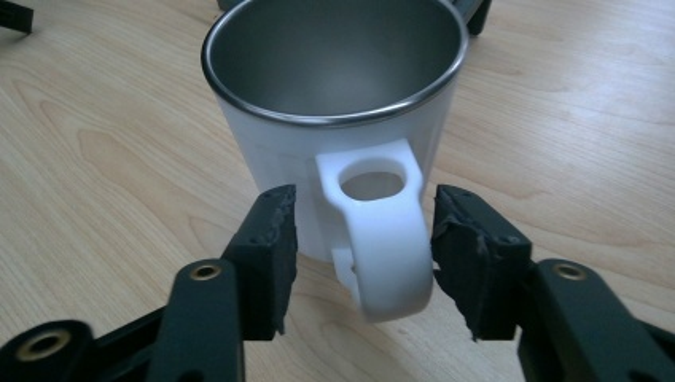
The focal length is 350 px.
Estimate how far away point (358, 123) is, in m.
0.092
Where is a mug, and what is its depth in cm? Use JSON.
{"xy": [331, 70], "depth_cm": 14.8}
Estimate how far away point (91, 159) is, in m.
0.230
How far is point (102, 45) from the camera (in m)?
0.315
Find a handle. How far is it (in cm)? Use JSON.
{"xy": [382, 261], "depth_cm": 8.7}
